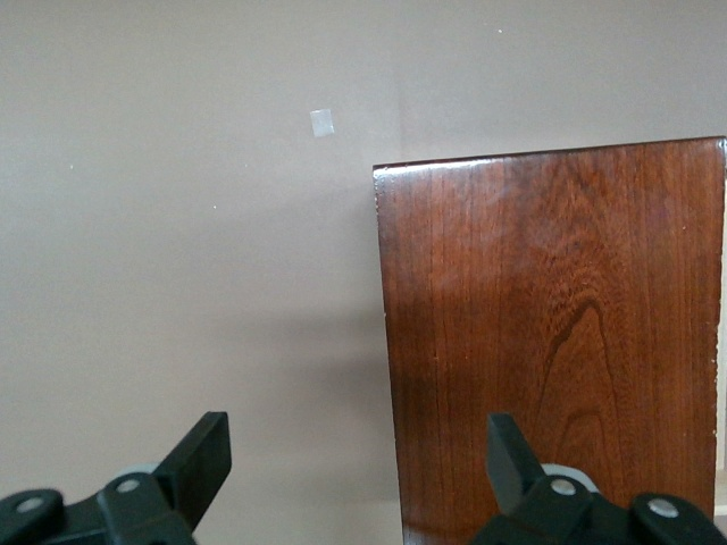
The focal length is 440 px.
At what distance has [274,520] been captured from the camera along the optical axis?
60.5 centimetres

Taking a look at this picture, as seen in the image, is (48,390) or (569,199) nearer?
(569,199)

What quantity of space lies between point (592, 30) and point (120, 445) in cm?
79.0

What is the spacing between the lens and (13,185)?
0.55 metres

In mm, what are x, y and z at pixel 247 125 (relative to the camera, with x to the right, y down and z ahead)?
(-144, -183, 527)

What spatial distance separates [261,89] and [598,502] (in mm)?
532

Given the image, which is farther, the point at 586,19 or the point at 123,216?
the point at 123,216

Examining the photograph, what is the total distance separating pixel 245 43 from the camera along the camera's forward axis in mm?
513

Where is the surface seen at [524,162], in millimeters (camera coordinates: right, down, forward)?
(114, -83, 319)

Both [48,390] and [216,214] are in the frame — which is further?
[48,390]

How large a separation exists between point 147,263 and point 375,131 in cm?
33.1

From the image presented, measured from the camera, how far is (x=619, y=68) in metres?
0.50

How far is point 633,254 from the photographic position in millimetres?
326

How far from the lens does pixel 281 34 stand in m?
0.51

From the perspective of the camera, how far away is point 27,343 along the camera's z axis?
57.9cm

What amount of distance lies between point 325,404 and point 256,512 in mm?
188

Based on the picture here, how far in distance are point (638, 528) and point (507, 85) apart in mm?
513

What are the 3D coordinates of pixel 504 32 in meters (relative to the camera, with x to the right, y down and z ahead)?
(0.158, -0.282, 0.502)

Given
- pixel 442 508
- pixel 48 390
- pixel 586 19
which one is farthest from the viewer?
pixel 48 390

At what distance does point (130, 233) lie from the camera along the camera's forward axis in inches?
21.74

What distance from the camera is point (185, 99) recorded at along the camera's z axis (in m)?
0.53

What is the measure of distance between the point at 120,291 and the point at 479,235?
468 millimetres

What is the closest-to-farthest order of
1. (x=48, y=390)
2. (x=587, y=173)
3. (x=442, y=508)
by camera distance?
(x=587, y=173) → (x=442, y=508) → (x=48, y=390)
